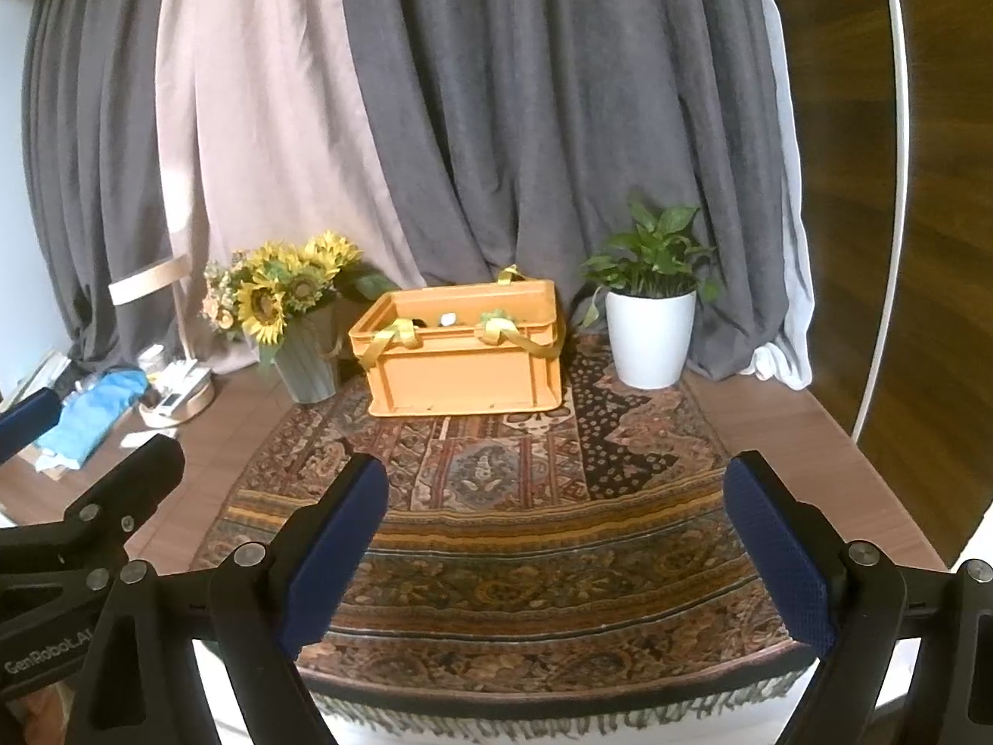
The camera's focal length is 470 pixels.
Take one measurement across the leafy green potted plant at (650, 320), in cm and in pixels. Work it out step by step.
Physical size ≈ 26.9 cm
Endpoints: (650, 389), (652, 212)
Apparent size = √((652 − 650)² + (389 − 212)²) = 177 px
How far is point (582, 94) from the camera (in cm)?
68.6
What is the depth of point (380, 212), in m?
0.80
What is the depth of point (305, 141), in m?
0.68
